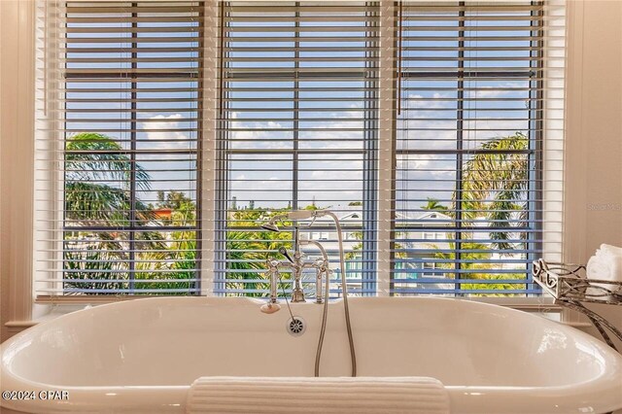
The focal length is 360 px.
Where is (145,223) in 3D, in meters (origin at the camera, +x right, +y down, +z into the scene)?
(-0.82, 0.08, 1.78)

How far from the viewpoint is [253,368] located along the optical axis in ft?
4.85

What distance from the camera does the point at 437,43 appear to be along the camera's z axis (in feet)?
5.75

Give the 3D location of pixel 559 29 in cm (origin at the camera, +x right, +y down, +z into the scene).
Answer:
(117, -84, 170)

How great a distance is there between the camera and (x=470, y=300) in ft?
5.35

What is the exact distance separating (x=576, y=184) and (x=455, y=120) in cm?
61

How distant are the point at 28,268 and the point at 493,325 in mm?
2029

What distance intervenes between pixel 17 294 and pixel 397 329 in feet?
5.56

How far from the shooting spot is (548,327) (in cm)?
127

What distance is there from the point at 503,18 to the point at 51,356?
2322mm

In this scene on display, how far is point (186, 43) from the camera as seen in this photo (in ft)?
5.86

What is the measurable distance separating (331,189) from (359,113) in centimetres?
41

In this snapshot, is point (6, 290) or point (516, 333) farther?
point (6, 290)

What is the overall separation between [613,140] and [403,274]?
112 centimetres

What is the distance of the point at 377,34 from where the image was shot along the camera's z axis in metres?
1.78

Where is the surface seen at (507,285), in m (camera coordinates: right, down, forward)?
(0.97, 0.39, 1.77)

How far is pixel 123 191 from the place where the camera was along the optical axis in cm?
178

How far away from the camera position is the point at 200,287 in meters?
1.75

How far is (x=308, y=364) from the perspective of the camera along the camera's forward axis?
58.3 inches

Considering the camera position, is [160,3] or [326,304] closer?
[326,304]
